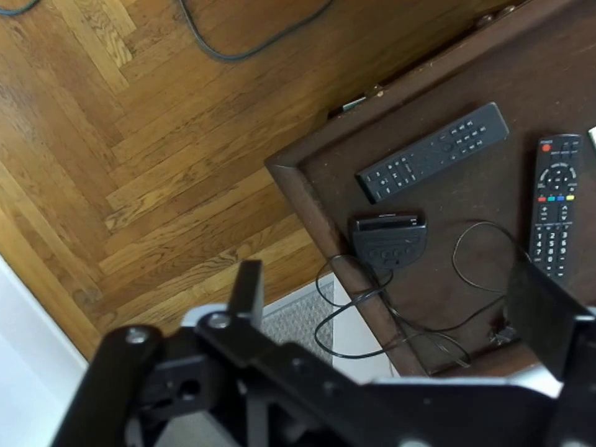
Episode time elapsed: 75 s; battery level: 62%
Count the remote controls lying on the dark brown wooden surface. There are two remote controls.
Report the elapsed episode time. 75 seconds
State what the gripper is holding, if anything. The gripper doesn't appear to be holding anything.
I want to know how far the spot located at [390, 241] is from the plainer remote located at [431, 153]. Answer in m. 0.12 m
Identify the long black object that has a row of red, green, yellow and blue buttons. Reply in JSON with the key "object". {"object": "remote control"}
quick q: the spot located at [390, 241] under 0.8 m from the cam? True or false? True
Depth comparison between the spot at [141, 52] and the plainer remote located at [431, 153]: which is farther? The spot at [141, 52]
